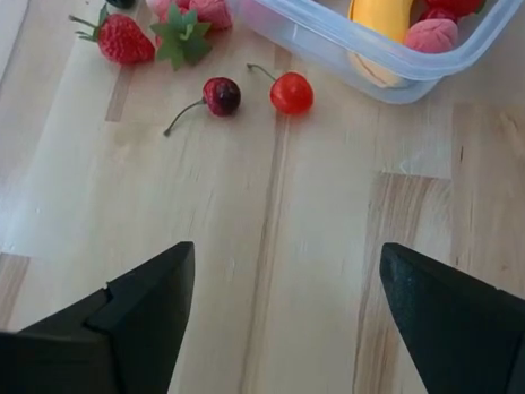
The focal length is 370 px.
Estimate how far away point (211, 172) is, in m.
0.22
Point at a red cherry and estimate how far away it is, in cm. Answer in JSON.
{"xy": [291, 92], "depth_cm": 21.1}
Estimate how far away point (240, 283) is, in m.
0.20
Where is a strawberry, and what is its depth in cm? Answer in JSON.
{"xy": [125, 44], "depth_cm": 23.9}
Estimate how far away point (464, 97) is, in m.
0.21
